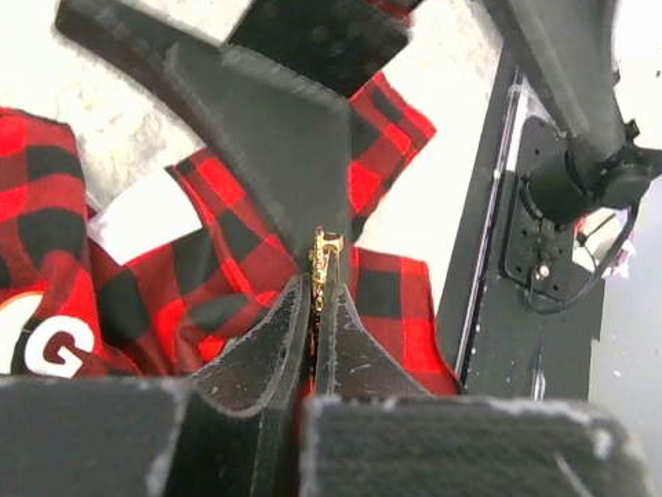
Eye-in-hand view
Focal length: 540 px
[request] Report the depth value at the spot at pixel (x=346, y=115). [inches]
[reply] approximately 7.7 in
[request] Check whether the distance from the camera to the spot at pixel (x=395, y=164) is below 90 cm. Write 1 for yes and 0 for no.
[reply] 1
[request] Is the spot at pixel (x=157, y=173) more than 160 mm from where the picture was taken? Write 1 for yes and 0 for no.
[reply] 1
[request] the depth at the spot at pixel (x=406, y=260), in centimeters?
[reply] approximately 44.4 cm
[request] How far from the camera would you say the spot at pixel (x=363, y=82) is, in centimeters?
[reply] approximately 19.1 cm
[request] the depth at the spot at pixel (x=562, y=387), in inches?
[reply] approximately 17.7 in
